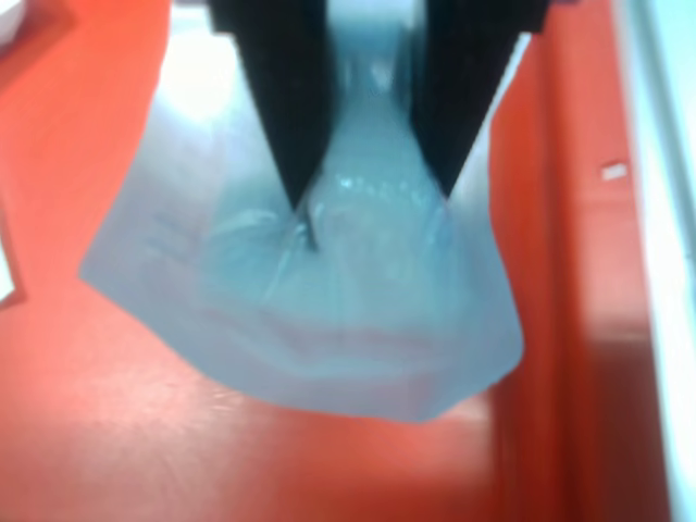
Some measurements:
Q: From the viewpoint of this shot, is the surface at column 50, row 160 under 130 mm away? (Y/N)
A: N
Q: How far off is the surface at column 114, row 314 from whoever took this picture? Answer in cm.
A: about 22.9 cm
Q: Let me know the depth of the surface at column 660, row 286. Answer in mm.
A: about 214 mm
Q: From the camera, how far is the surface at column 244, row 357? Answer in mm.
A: about 184 mm
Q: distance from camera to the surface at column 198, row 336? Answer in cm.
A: about 18.9 cm
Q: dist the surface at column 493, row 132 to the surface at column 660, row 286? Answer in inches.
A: about 3.0 in
